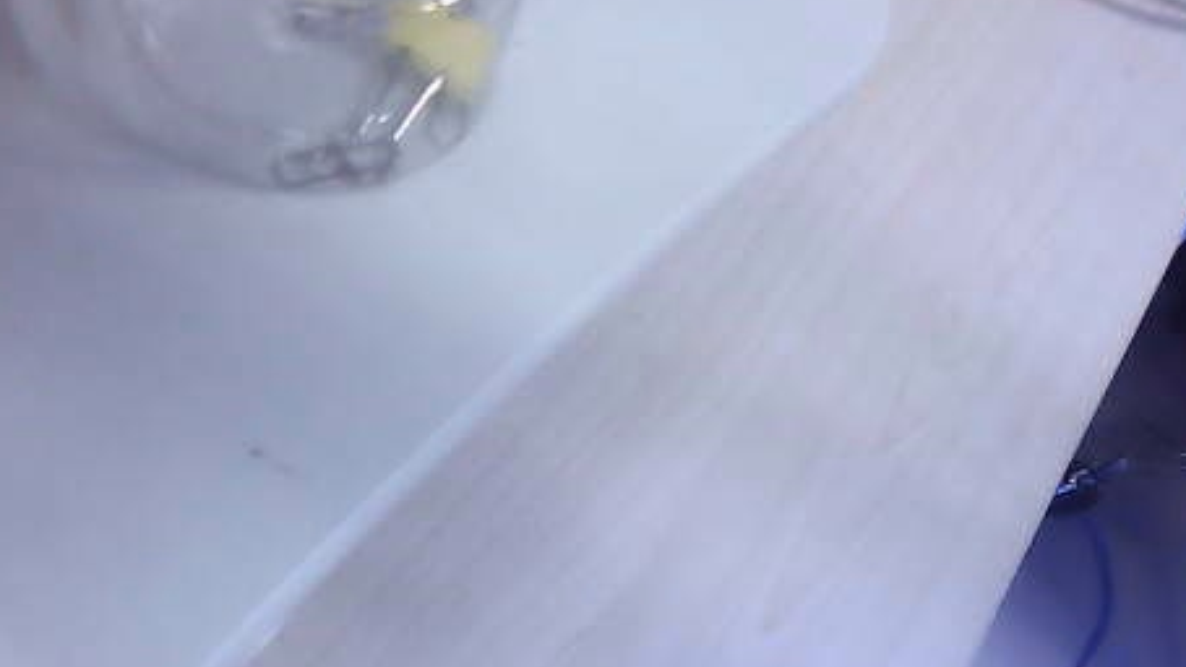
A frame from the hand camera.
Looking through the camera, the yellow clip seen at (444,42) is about 292 mm away.
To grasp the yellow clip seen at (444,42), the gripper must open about 26 mm.
